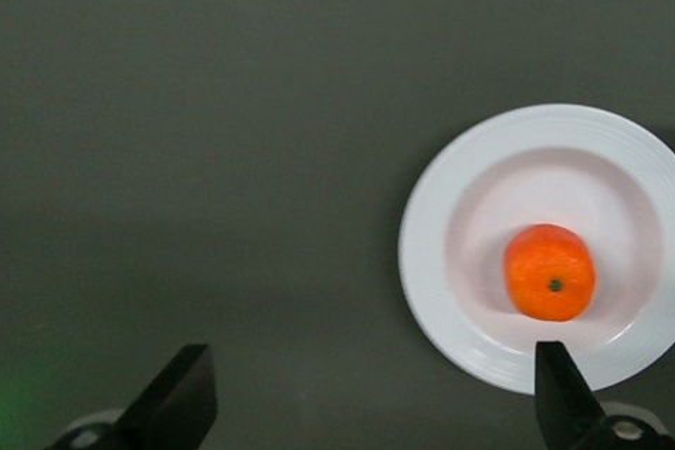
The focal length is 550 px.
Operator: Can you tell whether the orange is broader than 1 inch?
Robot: Yes.
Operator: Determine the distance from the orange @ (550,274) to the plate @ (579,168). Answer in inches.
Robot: 3.4 inches.
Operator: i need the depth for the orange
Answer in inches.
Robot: 14.0 inches.
